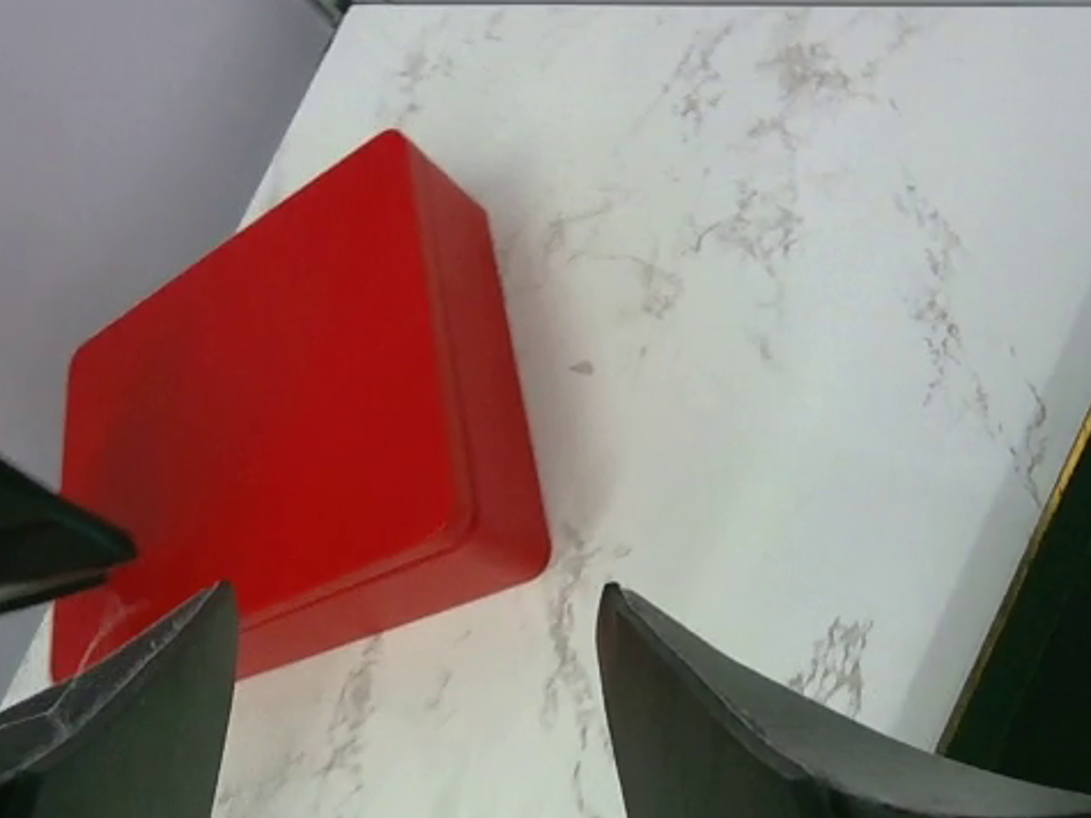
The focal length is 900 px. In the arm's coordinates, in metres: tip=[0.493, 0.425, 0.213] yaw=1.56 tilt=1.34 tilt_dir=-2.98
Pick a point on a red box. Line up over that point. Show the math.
Red box: at (299, 426)
Going straight down, the gripper lands at: (759, 744)
Gap right in the image ≈ -0.146 m
Gap up in the image ≈ 0.132 m
Image right, in the arm's axes = (cos(yaw), sin(yaw)) = (cos(1.56), sin(1.56)) = (0.011, 1.000)
Image up, in the arm's axes = (-sin(yaw), cos(yaw)) = (-1.000, 0.011)
Move = gap right * image right + gap up * image up = -0.146 * (0.011, 1.000) + 0.132 * (-1.000, 0.011) = (-0.134, -0.145) m
Target = tip + move = (0.493, 0.425) + (-0.134, -0.145) = (0.359, 0.280) m
Distance to move = sqrt((-0.134)^2 + (-0.145)^2) = 0.197 m
Lined up already (within 0.02 m)? 0.197 >= 0.02, so no
